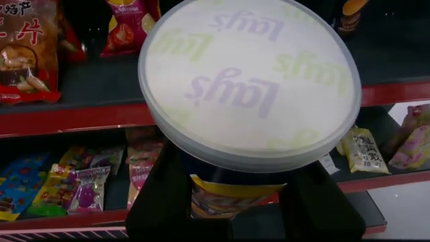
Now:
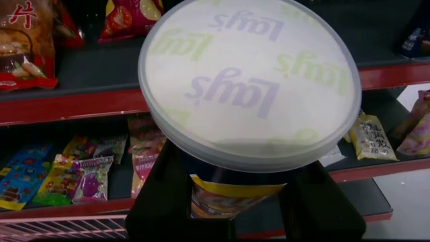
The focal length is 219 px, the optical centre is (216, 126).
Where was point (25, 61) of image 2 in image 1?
[30, 75]
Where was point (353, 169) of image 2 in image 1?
[346, 181]
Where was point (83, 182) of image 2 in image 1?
[79, 192]
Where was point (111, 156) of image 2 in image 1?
[108, 167]
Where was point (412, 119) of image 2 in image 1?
[402, 134]
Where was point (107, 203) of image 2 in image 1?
[103, 214]
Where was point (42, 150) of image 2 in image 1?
[38, 159]
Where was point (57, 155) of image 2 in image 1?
[53, 165]
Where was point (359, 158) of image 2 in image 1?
[352, 171]
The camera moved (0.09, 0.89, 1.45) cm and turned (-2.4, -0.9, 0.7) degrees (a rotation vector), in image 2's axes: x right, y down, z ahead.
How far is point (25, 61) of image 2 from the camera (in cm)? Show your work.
Match in image 1: (30, 75)
Lens distortion: small
Without the rotation = (30, 75) rotated by (2.4, 0.9, -0.7) degrees = (33, 68)
Disparity in x = 33 - 25 = 8 px, too small to triangulate
Depth by eye ≈ 35.7 cm
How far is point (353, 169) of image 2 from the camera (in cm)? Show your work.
Match in image 1: (346, 181)
Lens distortion: small
Without the rotation = (346, 181) rotated by (2.4, 0.9, -0.7) degrees = (350, 170)
Disparity in x = 350 - 353 = -3 px, too small to triangulate
Depth by eye ≈ 72.5 cm
